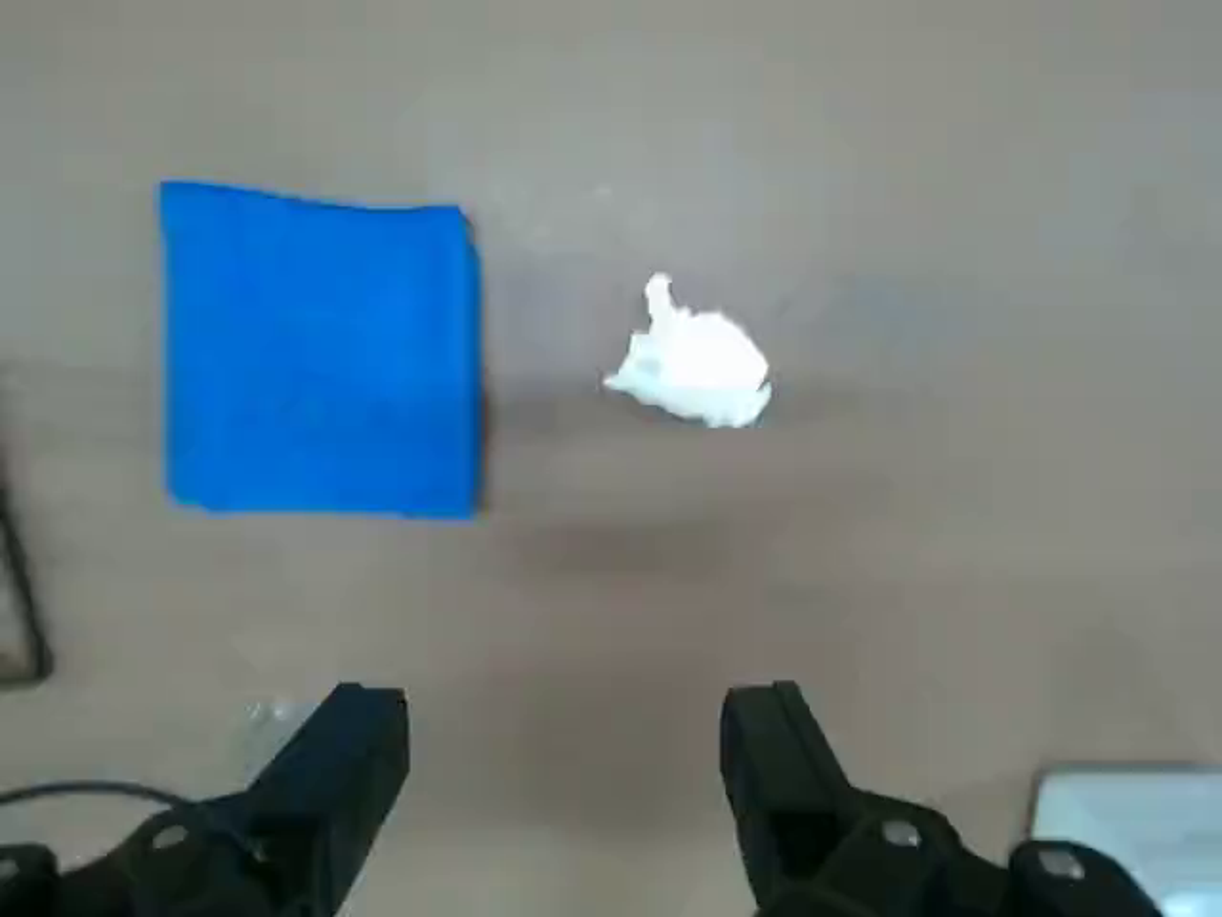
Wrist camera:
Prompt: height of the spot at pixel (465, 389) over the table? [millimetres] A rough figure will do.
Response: 28 millimeters

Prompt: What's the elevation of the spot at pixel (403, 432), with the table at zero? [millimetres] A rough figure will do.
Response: 29 millimeters

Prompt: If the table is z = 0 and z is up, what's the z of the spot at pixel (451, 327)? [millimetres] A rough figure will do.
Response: 26 millimeters

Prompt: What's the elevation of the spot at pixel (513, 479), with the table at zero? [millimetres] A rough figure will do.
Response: 0 millimeters

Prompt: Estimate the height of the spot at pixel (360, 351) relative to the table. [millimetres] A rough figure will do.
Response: 28 millimeters

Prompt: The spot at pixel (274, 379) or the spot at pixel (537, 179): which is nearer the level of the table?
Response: the spot at pixel (537, 179)

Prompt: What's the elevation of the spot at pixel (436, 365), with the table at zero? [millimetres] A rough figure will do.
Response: 28 millimeters

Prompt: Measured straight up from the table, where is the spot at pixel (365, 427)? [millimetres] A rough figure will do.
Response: 29 millimeters

